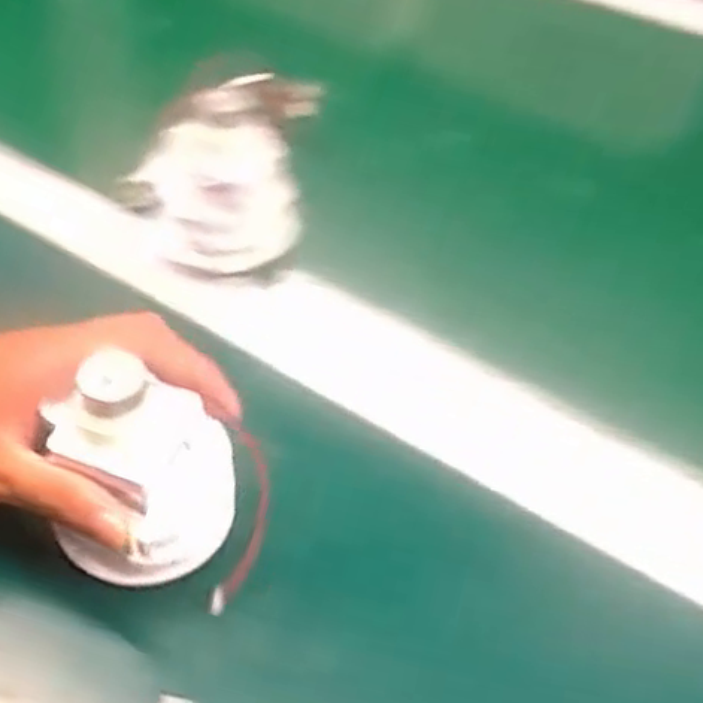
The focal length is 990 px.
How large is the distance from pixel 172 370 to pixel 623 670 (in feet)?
0.630

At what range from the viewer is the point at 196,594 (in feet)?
1.192

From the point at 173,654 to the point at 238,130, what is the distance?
238 millimetres

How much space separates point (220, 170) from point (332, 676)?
0.239m

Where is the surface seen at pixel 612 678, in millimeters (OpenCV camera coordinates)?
(89, 115, 362)

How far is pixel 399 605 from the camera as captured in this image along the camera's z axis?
37.2cm

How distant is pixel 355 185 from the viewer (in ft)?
2.035

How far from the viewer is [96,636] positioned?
353mm

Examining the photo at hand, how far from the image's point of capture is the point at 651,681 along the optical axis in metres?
0.364

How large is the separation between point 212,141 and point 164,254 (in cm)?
6.3

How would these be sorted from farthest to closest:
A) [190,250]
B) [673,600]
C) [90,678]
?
[190,250] → [673,600] → [90,678]

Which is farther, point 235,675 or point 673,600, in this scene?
point 673,600

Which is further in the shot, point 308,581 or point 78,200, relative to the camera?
point 78,200

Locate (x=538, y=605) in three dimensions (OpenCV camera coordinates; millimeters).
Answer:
(67, 94, 378)

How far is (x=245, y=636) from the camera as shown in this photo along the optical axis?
14.06 inches

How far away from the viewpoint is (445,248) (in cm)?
60.8

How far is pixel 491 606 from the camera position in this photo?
376 millimetres

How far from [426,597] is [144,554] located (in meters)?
0.107

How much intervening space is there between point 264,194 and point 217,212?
0.026m

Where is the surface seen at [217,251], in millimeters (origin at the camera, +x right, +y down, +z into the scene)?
(-67, -49, 478)

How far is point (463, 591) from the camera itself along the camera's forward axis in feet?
1.238

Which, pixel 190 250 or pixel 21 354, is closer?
pixel 21 354

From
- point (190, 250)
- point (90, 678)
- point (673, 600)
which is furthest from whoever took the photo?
point (190, 250)
